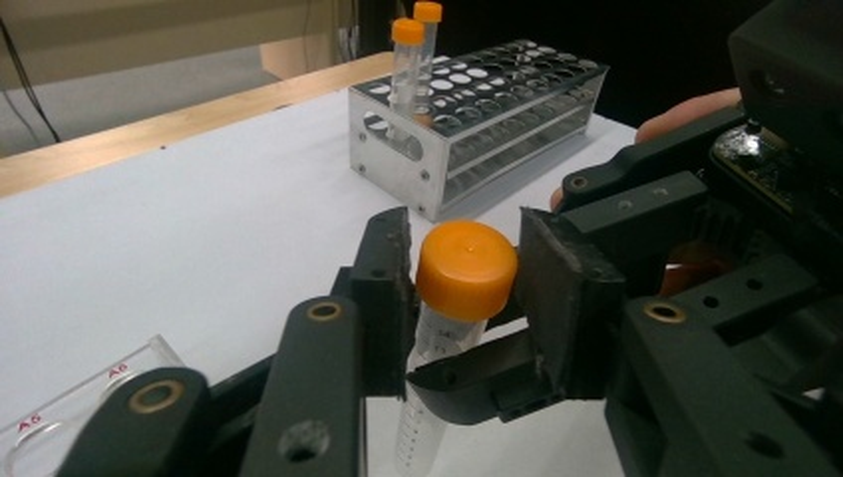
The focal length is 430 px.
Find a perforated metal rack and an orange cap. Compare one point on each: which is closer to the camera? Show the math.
Perforated metal rack: at (513, 92), depth ≈ 34.9 cm
Orange cap: at (470, 261), depth ≈ 9.2 cm
Comparison: 9.2 < 34.9
Closer to the camera: orange cap
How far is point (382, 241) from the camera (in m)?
0.091
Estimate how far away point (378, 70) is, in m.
0.609
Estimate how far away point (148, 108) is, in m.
1.826
